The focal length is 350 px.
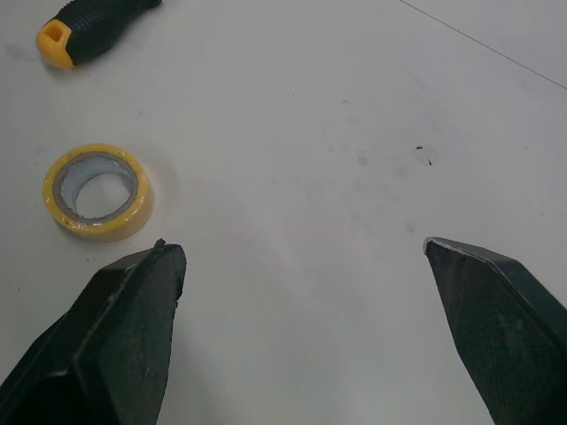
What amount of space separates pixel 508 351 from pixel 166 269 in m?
0.076

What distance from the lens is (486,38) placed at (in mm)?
274

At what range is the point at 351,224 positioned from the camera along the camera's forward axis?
202 millimetres

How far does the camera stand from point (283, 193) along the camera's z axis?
0.200 metres

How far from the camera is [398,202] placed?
0.213m

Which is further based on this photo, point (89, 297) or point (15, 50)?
point (15, 50)

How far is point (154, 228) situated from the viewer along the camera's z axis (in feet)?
0.597

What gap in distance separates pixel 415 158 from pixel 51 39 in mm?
221

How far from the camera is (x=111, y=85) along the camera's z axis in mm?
205

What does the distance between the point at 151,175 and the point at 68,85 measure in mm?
76

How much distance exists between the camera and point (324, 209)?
0.664 ft

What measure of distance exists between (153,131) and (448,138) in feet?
0.624

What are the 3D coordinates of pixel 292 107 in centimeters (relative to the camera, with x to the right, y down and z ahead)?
(0.7, -6.6, 22.1)

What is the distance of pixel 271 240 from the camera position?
18.9cm

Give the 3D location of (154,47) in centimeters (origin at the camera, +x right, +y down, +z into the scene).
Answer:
(-8.0, -10.3, 21.8)

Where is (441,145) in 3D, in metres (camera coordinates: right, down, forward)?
(0.107, -0.044, 0.232)

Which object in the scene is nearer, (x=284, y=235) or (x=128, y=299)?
(x=128, y=299)

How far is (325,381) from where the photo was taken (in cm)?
16.6

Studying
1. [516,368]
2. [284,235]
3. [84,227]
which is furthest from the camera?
[284,235]

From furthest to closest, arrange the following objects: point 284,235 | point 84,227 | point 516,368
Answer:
point 284,235 → point 84,227 → point 516,368

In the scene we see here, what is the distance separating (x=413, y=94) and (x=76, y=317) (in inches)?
9.61

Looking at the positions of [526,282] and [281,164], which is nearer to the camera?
[526,282]

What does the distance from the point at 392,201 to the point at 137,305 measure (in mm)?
176
